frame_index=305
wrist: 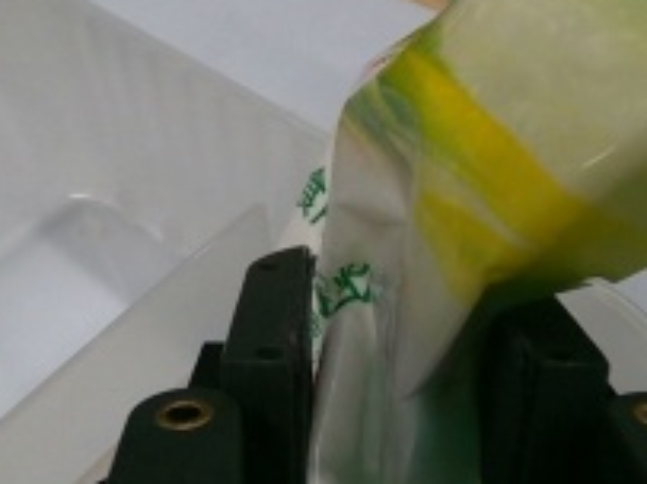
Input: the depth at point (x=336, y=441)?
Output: approximately 8.5 cm
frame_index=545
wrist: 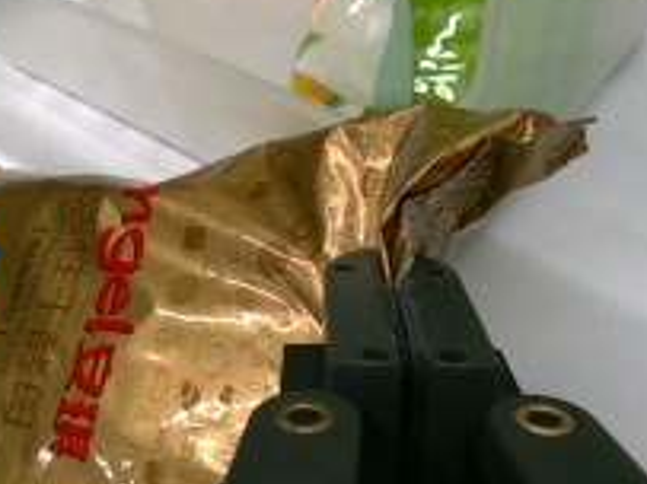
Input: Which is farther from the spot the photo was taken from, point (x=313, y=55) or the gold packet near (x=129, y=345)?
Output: point (x=313, y=55)
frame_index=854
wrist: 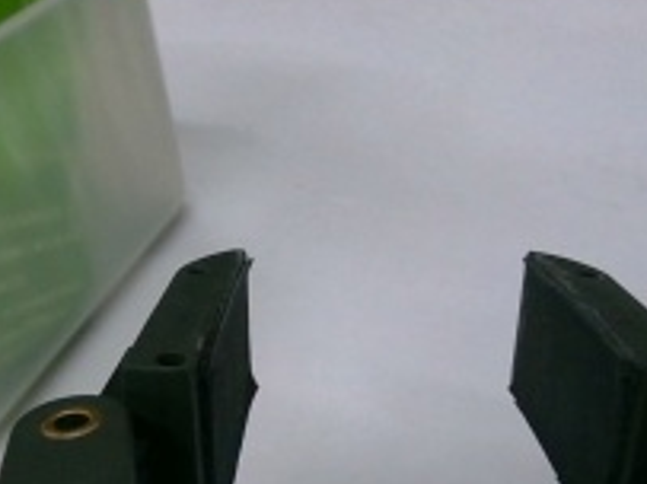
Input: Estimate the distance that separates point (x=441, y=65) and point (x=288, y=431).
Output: approximately 19.4 cm
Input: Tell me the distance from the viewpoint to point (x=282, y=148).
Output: approximately 27.5 cm
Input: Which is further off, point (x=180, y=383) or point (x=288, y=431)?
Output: point (x=288, y=431)
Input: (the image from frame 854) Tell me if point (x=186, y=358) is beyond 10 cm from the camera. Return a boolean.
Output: false
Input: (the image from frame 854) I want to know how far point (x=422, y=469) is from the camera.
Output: approximately 15.9 cm
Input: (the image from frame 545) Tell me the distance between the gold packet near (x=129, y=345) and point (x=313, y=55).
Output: approximately 7.6 cm
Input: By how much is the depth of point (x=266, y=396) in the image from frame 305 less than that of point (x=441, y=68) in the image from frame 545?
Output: 4.3 cm
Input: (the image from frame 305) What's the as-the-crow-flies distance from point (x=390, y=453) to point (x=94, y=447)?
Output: approximately 11.4 cm
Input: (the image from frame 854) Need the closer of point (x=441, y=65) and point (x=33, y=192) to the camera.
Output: point (x=33, y=192)
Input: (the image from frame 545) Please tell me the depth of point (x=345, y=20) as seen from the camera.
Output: approximately 14.6 cm
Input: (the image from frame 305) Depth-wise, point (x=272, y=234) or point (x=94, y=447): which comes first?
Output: point (x=94, y=447)
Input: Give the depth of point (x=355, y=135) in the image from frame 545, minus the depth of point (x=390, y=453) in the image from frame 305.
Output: 3.1 cm
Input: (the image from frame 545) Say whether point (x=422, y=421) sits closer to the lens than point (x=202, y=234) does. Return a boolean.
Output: true
